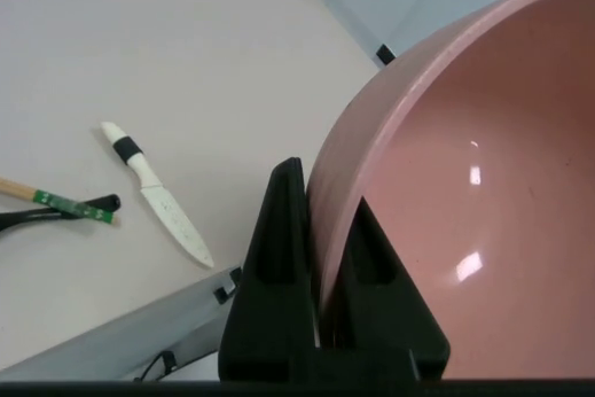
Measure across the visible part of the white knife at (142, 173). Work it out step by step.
Real size ~ 19.9 cm
Opposite edges: (106, 121), (207, 266)
Size in pixels = sqrt((207 - 106)**2 + (266 - 121)**2) = 177 px
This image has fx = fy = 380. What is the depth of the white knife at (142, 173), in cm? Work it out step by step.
Depth = focal length * real size / size in pixels = 380 * 19.9 / 177 = 42.7 cm
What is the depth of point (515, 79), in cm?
14.1
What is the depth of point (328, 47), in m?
0.756
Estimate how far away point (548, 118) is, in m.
0.150
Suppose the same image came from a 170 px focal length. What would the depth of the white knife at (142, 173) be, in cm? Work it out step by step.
Depth = focal length * real size / size in pixels = 170 * 19.9 / 177 = 19.1 cm
